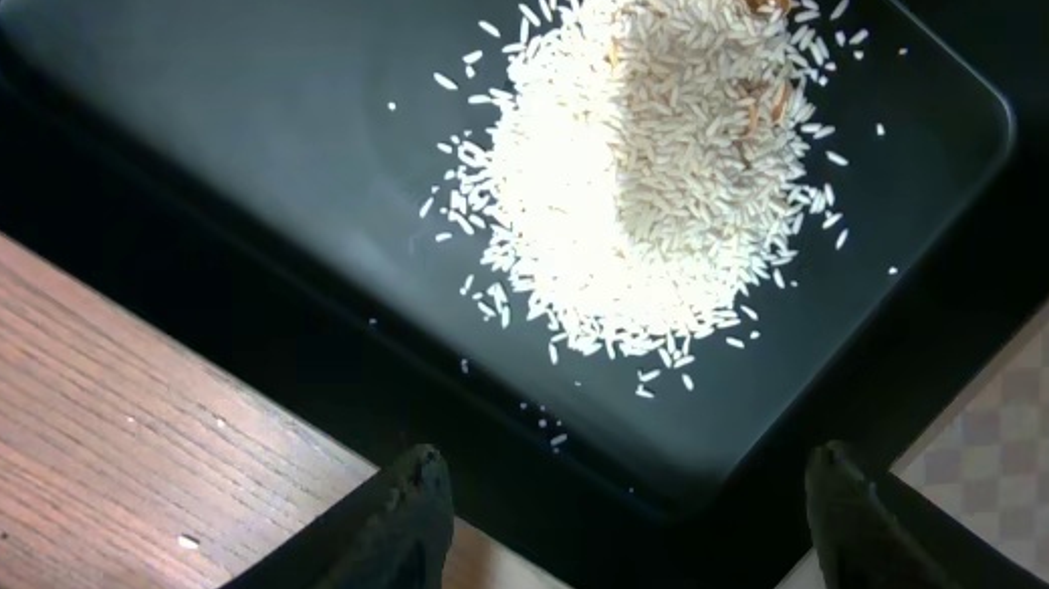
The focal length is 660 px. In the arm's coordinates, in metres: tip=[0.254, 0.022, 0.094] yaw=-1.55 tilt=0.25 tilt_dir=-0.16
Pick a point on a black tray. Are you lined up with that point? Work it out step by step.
Black tray: pixel (204, 11)
Spot straight below the gripper: (605, 289)
Error right in the image ≈ -0.109 m
Error up in the image ≈ 0.077 m
Image right, in the arm's axes = (cos(yaw), sin(yaw)) = (cos(-1.55), sin(-1.55)) = (0.021, -1.000)
Image up, in the arm's axes = (-sin(yaw), cos(yaw)) = (1.000, 0.021)
Move = error right · image right + error up · image up = -0.109 · (0.021, -1.000) + 0.077 · (1.000, 0.021) = (0.075, 0.111) m
New position = tip + move = (0.254, 0.022) + (0.075, 0.111) = (0.329, 0.133) m
Length of the move = √(0.075² + 0.111²) = 0.134 m
Lined up (within 0.02 m)? 0.134 ≥ 0.02, so no
